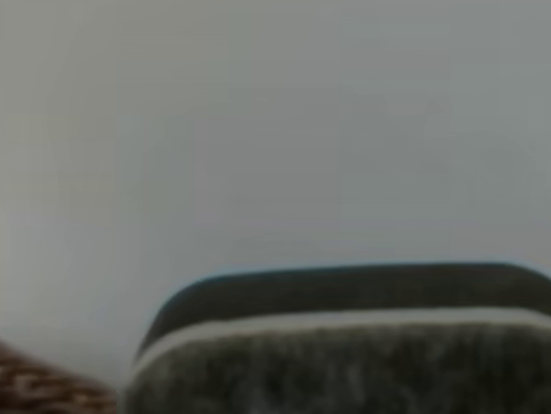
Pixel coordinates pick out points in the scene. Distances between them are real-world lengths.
pixel column 11, row 178 → pixel column 49, row 145 length	1.2 inches.
pixel column 25, row 20 distance from lens	12.0 inches.
lens-to-pixel column 21, row 294 distance	15.4 inches.
camera depth of pixel column 129, row 49	11.3 inches.
